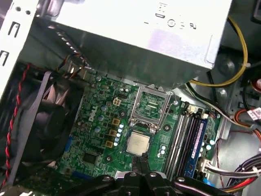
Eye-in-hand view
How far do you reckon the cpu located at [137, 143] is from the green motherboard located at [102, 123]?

65 mm

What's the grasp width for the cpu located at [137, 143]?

34 mm

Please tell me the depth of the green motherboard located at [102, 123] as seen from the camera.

263 mm

